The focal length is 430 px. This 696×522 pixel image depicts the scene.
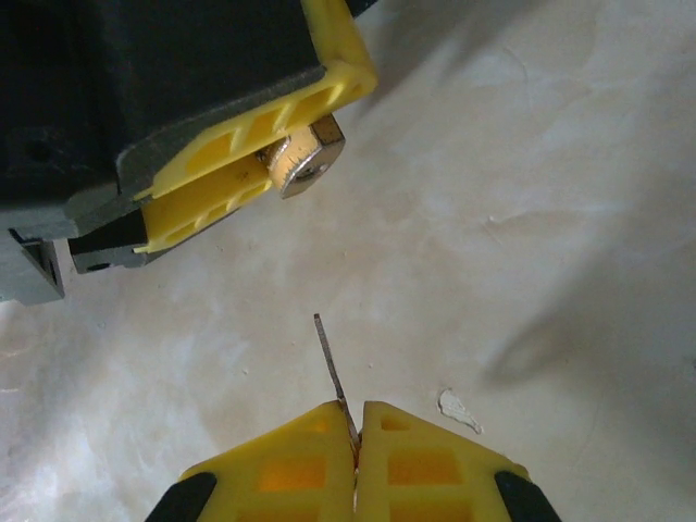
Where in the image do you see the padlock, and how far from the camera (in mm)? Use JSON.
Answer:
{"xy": [305, 158], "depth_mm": 98}

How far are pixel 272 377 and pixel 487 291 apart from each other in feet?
0.240

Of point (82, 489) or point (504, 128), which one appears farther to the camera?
point (82, 489)

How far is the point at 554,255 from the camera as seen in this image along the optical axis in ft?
0.314

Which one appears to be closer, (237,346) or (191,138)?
(191,138)

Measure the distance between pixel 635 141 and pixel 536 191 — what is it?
2.2 centimetres

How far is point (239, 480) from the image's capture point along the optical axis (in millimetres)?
62

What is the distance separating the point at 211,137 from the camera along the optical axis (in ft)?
0.223

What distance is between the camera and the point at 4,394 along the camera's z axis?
0.260 m

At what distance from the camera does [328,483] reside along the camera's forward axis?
6.1 centimetres

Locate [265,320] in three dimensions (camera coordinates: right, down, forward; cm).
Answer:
(-2.8, 1.8, 14.4)

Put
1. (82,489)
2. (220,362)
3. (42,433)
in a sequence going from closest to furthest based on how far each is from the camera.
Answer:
(220,362)
(82,489)
(42,433)

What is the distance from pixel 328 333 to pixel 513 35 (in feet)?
0.317

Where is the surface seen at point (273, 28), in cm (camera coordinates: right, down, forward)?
(-1.2, -3.8, 6.8)

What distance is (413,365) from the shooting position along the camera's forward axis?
4.31 inches

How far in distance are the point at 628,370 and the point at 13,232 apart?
108mm

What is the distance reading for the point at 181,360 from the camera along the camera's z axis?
16.6cm

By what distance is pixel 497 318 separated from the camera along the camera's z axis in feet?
0.327

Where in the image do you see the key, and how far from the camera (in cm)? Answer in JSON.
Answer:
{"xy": [332, 375], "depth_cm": 11.9}
